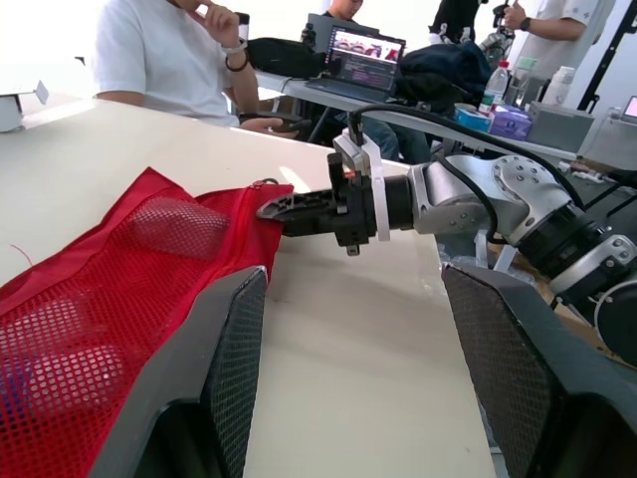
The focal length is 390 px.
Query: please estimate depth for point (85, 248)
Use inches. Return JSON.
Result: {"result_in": 12.2}
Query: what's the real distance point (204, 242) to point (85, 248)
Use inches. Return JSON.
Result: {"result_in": 3.7}
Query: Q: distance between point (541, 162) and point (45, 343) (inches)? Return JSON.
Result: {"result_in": 14.8}
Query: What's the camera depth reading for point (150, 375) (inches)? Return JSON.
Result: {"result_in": 2.5}
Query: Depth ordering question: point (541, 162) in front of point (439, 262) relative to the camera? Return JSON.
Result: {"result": true}
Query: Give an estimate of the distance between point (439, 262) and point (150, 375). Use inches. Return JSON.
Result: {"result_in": 14.9}
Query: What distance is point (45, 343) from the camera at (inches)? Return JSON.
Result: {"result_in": 8.8}
